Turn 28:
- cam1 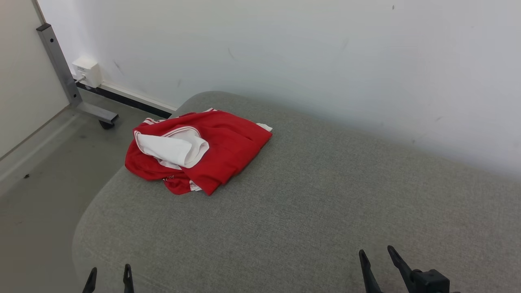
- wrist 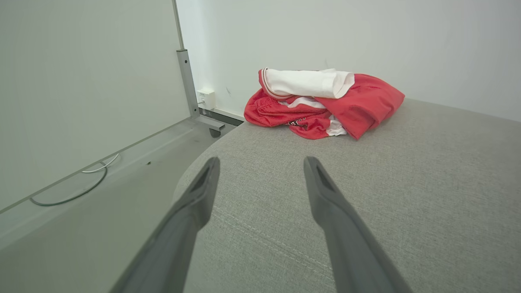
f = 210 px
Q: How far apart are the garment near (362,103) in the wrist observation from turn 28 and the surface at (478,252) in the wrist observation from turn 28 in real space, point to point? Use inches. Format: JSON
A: {"value_in": 8.5}
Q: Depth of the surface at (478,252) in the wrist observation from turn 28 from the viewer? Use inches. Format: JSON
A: {"value_in": 7.1}
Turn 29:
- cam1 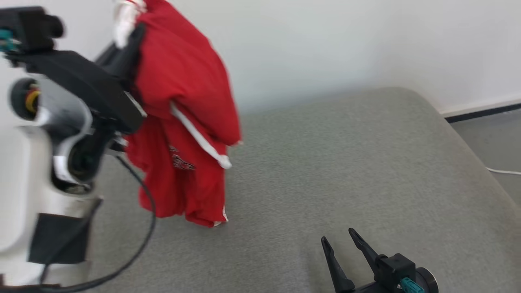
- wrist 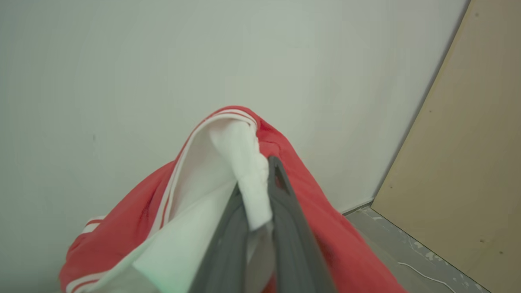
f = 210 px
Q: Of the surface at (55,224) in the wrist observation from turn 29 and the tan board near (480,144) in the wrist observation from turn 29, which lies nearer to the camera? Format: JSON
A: {"value": "surface at (55,224) in the wrist observation from turn 29"}
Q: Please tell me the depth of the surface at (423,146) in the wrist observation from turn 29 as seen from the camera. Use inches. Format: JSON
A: {"value_in": 42.3}
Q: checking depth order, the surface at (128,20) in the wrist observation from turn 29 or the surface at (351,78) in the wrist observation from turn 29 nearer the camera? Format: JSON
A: {"value": "surface at (128,20) in the wrist observation from turn 29"}
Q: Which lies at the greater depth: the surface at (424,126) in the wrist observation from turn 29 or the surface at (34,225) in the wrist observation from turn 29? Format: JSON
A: {"value": "surface at (424,126) in the wrist observation from turn 29"}
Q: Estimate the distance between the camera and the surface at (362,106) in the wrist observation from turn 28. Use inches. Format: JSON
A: {"value_in": 12.1}
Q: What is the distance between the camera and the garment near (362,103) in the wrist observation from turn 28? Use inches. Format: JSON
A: {"value_in": 12.3}
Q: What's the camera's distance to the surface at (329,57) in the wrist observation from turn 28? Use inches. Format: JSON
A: {"value_in": 29.2}
